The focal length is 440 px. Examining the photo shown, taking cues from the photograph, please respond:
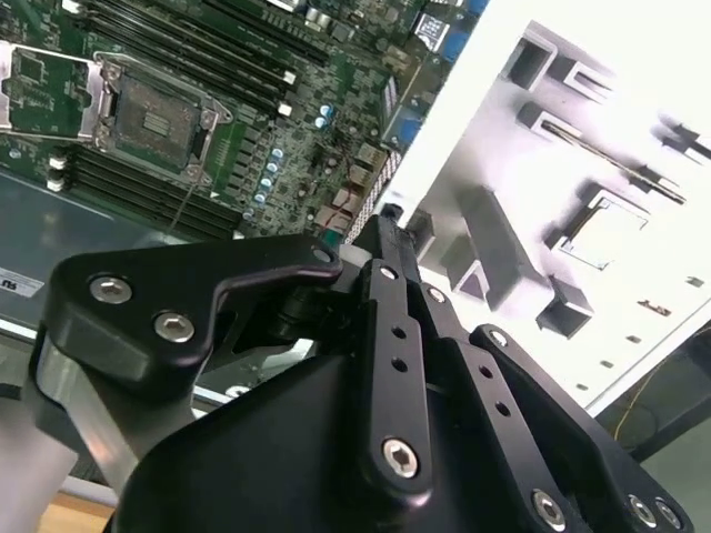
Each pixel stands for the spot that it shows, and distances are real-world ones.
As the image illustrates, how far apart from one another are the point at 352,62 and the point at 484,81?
0.162m

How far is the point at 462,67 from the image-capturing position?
0.543 ft

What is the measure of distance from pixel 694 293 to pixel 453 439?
0.458 meters

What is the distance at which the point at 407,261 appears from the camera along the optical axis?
0.139m

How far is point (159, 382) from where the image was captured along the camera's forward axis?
0.066m

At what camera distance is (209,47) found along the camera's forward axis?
0.301 metres

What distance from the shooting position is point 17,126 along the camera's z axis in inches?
13.26

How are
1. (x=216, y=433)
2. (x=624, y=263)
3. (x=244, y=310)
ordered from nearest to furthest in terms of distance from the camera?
(x=216, y=433) → (x=244, y=310) → (x=624, y=263)

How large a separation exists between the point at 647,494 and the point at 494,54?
0.147m

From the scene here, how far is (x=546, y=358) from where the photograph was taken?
0.467 meters

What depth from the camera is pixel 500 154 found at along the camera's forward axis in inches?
13.69

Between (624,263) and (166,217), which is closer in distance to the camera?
(166,217)

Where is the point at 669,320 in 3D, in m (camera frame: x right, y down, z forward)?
(0.316, 0.056, 0.436)

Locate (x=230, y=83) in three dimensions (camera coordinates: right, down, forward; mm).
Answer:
(-88, -129, 313)

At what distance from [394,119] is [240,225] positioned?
0.192m

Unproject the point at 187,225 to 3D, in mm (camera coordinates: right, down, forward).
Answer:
(-143, -33, 376)

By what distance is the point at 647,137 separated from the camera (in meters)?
0.336

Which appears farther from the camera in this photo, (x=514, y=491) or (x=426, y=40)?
(x=426, y=40)

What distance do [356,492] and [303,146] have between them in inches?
12.05

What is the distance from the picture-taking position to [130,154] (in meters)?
0.343

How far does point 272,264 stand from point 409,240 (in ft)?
0.231

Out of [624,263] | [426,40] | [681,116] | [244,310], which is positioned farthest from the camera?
[624,263]

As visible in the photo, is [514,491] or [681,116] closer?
[514,491]
